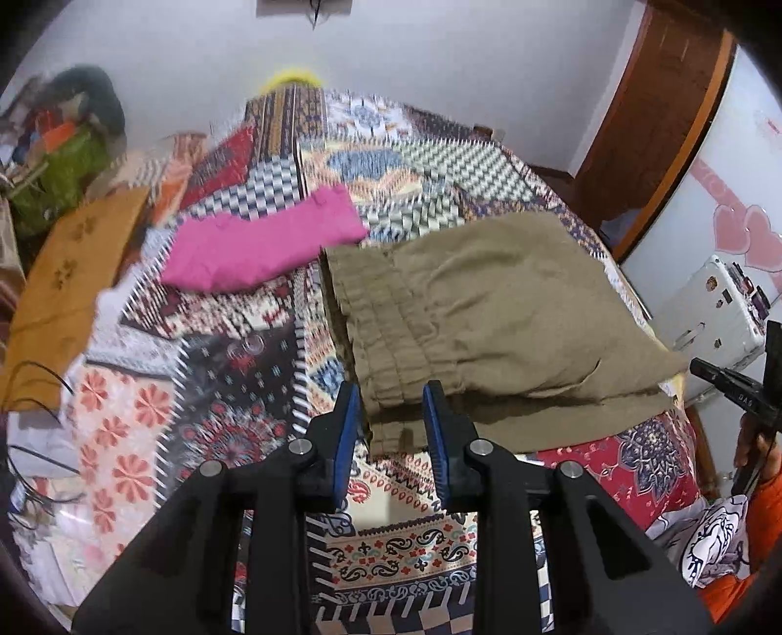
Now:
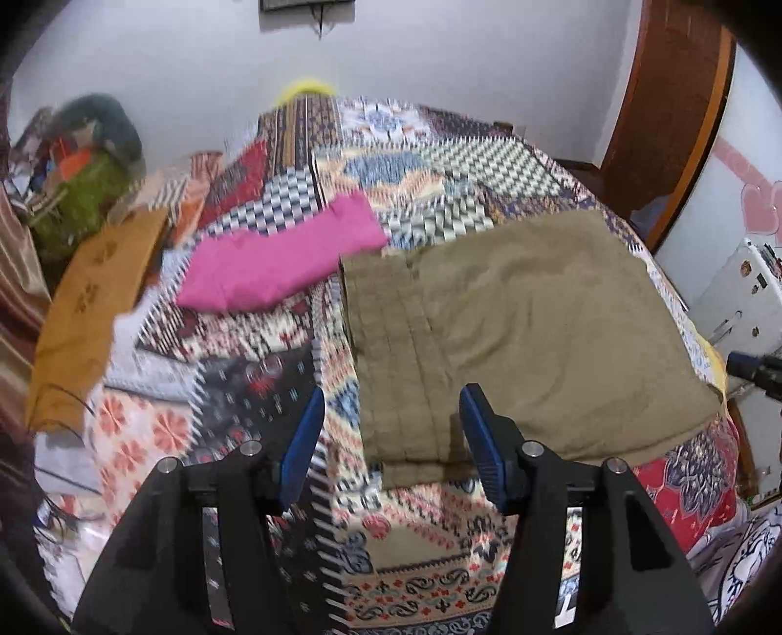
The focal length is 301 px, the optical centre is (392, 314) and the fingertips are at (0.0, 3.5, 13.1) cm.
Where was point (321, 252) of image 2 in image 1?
[303, 239]
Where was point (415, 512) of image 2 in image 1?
[392, 477]
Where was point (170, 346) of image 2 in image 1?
[154, 323]
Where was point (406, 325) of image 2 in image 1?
[388, 309]
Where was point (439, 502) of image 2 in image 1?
[414, 469]
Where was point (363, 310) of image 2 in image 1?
[350, 294]
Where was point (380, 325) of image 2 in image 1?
[367, 308]
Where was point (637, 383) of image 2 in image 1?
[595, 372]
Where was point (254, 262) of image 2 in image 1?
[238, 245]
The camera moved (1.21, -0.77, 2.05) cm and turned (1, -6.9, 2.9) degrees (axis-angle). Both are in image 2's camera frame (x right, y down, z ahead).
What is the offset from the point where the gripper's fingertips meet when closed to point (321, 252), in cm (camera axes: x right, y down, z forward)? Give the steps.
Match in image 1: (303, 239)
Lens distortion: too large to triangulate
Depth ≈ 31.0 cm
Right of the camera ≈ -7.6 cm
Down from the camera ≈ -6.6 cm
Offset = (right, down, depth) − fingertips = (-7.6, -6.6, 31.0) − (0.0, 3.5, 13.1) = (-7.6, -10.1, 17.9) cm
Would the fingertips close on that exact spot? no
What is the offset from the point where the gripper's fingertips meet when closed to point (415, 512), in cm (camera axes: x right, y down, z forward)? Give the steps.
Match in image 1: (392, 477)
Lens distortion: too large to triangulate
Depth ≈ 13.8 cm
Right of the camera ≈ 1.2 cm
Down from the camera ≈ 10.8 cm
Offset = (right, down, depth) − fingertips = (1.2, 10.8, 13.8) − (0.0, 3.5, 13.1) = (1.2, 7.3, 0.7) cm
Would the fingertips close on that exact spot? no
